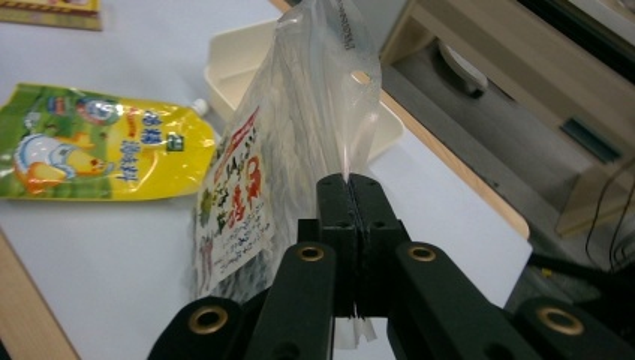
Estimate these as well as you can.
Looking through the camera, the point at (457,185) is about 50 centimeters away.
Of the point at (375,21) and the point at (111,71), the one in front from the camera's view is the point at (111,71).
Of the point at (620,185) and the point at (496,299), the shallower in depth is the point at (496,299).
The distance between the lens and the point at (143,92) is 41 centimeters.
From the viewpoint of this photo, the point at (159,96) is 42 centimeters away.
